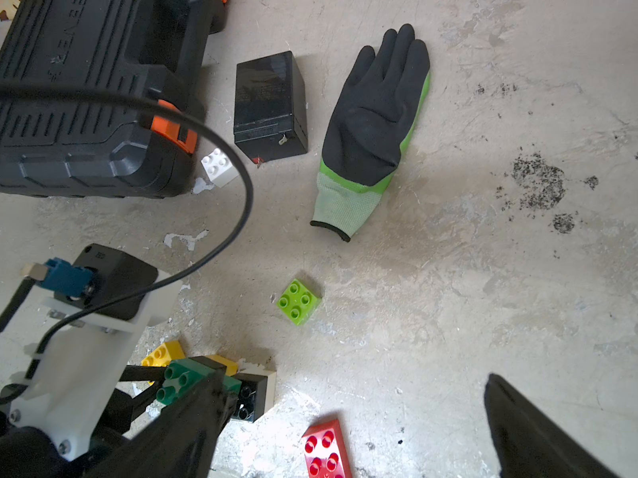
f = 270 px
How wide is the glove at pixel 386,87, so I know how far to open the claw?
Best guess: 0.095 metres.
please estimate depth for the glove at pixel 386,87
It's about 0.304 metres away.
